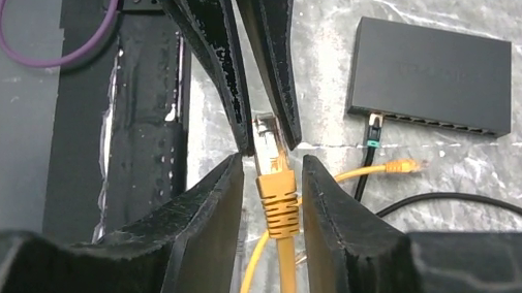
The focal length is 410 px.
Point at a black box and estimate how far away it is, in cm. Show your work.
Location: (444, 79)
Edge pixels: (352, 64), (510, 89)
Span in the image = sqrt((510 - 352)**2 + (89 - 64)**2) = 160 px
Actual span ~ 16.0 cm
Distance from the camera = focal length * actual span / span in the image = 410 * 16.0 / 160 = 41.0 cm
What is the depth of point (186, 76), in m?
0.421
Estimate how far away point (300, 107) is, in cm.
41.7
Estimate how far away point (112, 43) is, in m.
0.423
